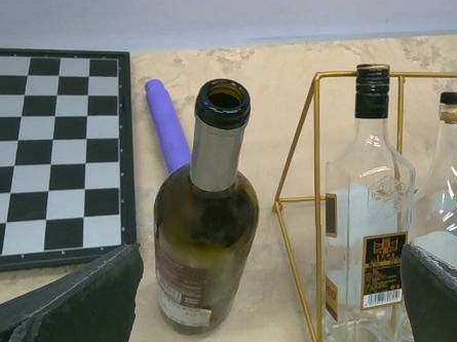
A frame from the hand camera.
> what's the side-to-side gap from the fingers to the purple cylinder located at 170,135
5.5 inches to the left.
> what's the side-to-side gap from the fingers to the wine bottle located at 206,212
1.9 inches to the left.
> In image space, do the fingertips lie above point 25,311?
Yes.
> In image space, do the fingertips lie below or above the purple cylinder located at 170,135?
Below.
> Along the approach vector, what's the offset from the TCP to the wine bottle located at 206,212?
Approximately 3.6 inches.
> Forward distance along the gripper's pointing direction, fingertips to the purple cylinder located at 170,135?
Approximately 12.3 inches.
